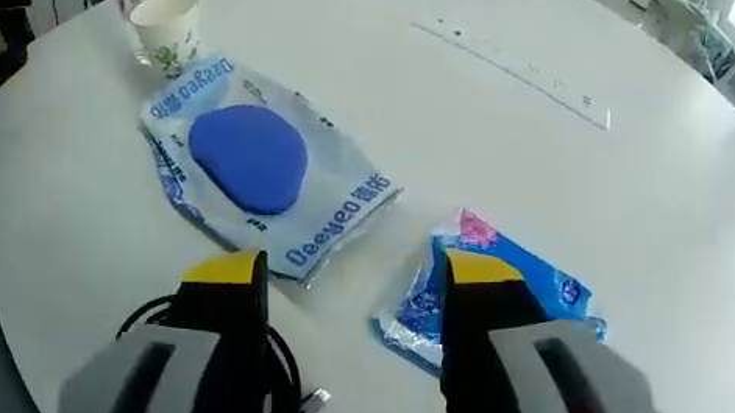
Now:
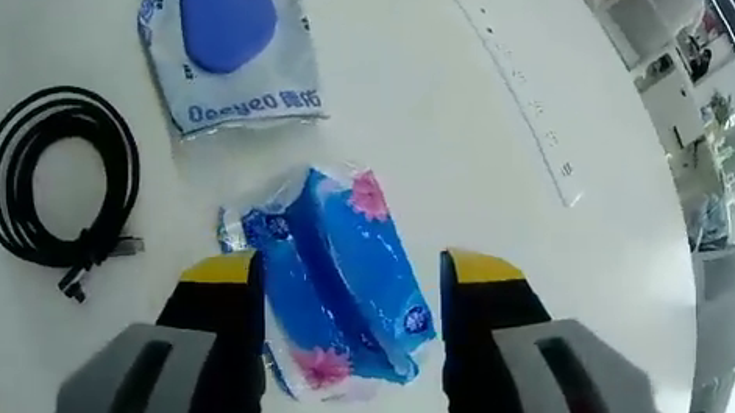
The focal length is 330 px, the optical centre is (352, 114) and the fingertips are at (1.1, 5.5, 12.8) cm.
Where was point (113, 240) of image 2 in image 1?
[300, 410]
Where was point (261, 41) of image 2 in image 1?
[300, 158]
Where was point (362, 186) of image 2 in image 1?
[467, 225]
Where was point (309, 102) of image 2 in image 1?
[380, 186]
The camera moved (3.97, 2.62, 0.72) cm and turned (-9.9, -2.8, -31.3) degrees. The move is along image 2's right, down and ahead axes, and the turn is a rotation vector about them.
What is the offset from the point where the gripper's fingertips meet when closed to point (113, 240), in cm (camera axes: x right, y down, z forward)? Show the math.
Match in image 1: (300, 410)
Lens distortion: too large to triangulate
Depth by eye ≈ 13.4 cm
Right of the camera ≈ -12.9 cm
Down from the camera ≈ 6.9 cm
From the fingertips = (right, down, depth) − fingertips = (-12.9, 6.9, 13.4) − (1.1, 5.5, 12.8) = (-14.0, 1.4, 0.6) cm
Between the fingers? no
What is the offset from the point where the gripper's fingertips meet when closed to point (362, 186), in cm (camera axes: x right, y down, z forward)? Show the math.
Match in image 1: (467, 225)
Lens distortion: small
With the camera's turn undone = (467, 225) rotated by (9.9, 2.8, 31.3) degrees = (421, 213)
Disparity in x = 421 − 362 = 59 px
Pixels from centre = 421 − 352 = 69 px
Depth = (focal length × move right − pixels from centre × move ahead) ÷ disparity = (330 × 3.97 − 69 × 0.72) ÷ 59 = (1310.1 − 49.68) ÷ 59 = 1260.42 ÷ 59 = 21.4 cm
Right of the camera = (x − centre x) × depth ÷ focal length = (362 − 352) × 21.4 ÷ 330 = 0.6 cm
Down from the camera = (y − centre y) × depth ÷ focal length = (186 − 114) × 21.4 ÷ 330 = 4.7 cm
From the fingertips = (right, down, depth) − fingertips = (0.6, 4.7, 21.4) − (1.1, 5.5, 12.8) = (-0.5, -0.8, 8.6) cm
Between the fingers? no
